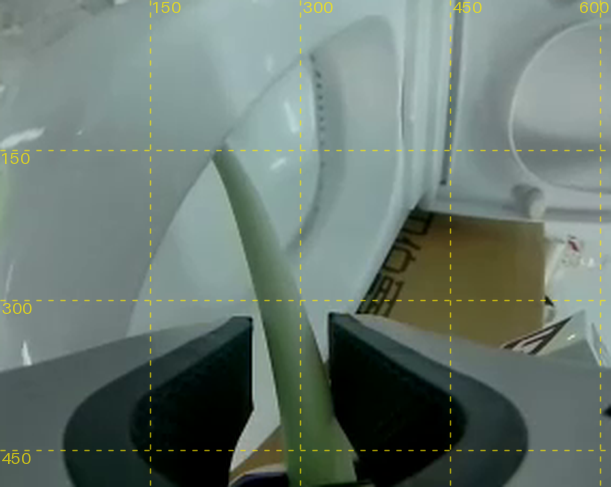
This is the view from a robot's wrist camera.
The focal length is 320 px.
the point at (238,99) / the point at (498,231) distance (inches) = 21
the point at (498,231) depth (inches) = 20
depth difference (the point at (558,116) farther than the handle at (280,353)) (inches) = 10
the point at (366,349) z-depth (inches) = 4
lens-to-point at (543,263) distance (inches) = 18
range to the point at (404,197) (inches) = 18
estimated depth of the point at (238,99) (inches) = 5
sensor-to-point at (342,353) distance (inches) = 4
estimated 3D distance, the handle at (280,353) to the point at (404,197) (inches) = 15
